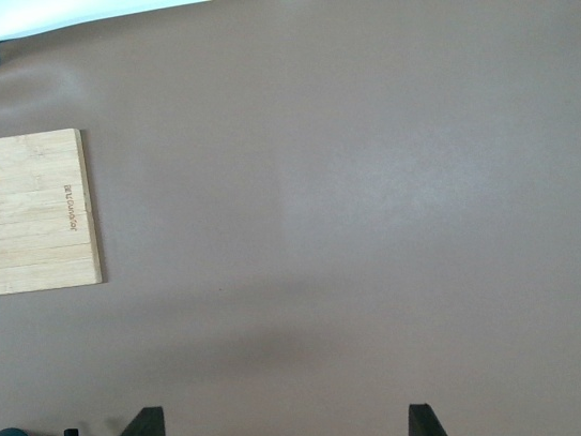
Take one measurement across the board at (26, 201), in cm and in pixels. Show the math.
Physical span ≈ 23.4 cm
Edges: (19, 137), (36, 289)
Span in the image = √((36 - 19)² + (289 - 137)²) = 153 px
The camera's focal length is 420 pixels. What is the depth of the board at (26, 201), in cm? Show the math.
Depth = focal length × physical span / span in the image = 420 × 23.4 / 153 = 64.2 cm
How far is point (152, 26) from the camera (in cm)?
61.2
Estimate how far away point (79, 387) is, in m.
0.665
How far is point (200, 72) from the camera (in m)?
0.613
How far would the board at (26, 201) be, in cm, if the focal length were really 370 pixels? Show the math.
Depth = focal length × physical span / span in the image = 370 × 23.4 / 153 = 56.6 cm
